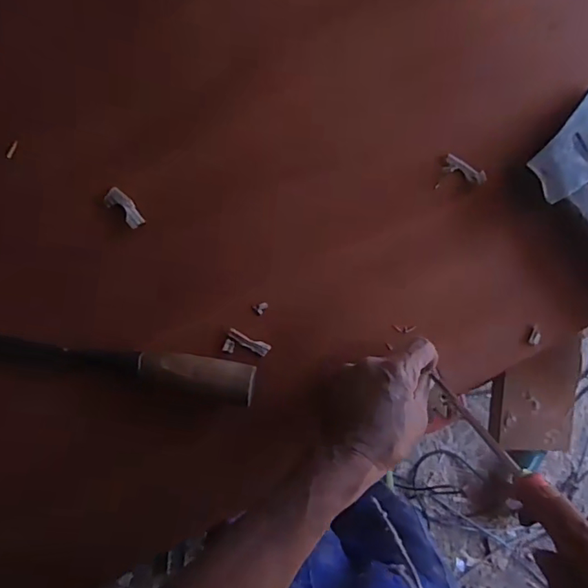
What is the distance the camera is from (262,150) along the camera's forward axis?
0.49m

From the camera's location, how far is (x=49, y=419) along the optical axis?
64.6 centimetres

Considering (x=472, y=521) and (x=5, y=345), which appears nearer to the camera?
(x=5, y=345)

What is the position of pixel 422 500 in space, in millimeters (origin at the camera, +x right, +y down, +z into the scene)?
(311, 500, 1245)

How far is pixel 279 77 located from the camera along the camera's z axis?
1.574 feet

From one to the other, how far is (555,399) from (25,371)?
59.5cm

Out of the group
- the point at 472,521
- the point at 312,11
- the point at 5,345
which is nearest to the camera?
the point at 312,11

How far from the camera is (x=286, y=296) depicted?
510mm

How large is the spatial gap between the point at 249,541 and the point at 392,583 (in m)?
0.19

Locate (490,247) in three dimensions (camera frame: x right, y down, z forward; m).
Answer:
(0.194, -0.046, 0.516)

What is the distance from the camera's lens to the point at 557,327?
0.52 m

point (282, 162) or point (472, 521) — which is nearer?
point (282, 162)

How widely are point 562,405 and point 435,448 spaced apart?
0.77 m

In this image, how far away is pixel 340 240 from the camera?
0.53 metres

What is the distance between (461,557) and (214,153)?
1214mm

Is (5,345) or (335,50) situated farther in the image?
(5,345)

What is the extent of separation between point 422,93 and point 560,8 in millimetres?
137

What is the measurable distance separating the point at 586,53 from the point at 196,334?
44.2 centimetres

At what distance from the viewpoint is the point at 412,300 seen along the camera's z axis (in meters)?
0.53

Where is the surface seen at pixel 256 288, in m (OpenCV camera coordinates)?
(-0.036, -0.005, 0.496)

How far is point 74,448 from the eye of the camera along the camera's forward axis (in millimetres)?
679

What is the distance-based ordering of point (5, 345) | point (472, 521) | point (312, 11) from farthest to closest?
1. point (472, 521)
2. point (5, 345)
3. point (312, 11)

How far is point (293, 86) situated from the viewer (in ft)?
1.60
